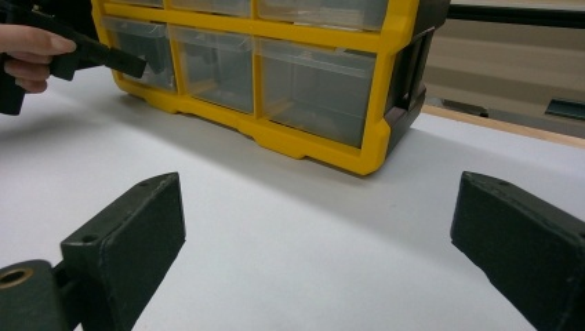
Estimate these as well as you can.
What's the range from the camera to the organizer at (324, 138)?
28.1 centimetres

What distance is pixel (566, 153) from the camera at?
31.8 centimetres

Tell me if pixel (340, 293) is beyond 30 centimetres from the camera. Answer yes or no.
no

